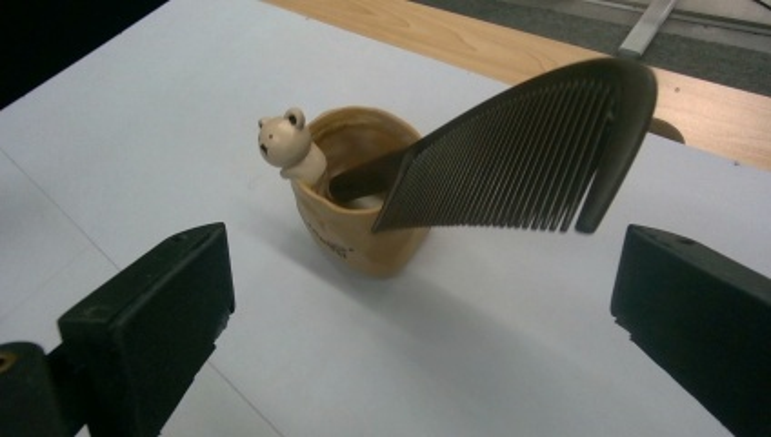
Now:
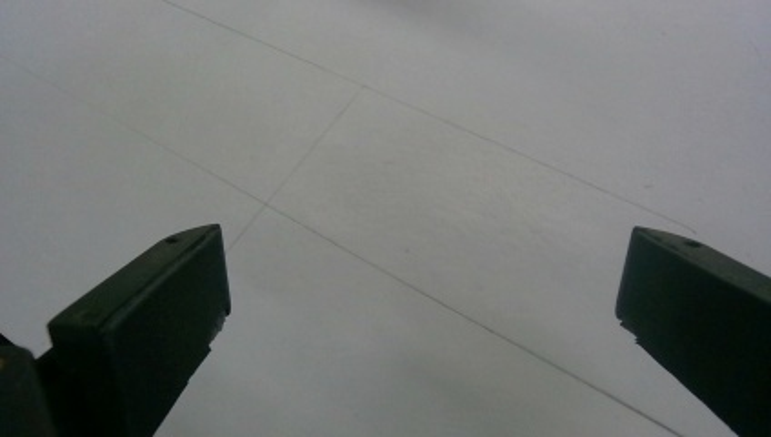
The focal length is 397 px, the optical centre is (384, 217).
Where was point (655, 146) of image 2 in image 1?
out of view
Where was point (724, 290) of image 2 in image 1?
on the gripper
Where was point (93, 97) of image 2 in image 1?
out of view
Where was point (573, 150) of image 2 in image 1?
out of view
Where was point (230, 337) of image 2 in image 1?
out of view
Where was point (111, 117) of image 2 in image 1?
out of view
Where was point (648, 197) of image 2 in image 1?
out of view
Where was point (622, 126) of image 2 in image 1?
out of view
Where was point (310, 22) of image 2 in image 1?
[356, 417]
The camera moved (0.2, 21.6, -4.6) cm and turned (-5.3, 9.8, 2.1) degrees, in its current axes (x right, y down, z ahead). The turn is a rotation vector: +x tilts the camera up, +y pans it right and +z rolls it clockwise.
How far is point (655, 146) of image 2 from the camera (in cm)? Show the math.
In image 1: out of view, so can't triangulate
Estimated depth ~ 21.3 cm
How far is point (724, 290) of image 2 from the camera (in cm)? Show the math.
In image 1: it moves with the camera, so can't triangulate
Estimated depth ~ 6.8 cm
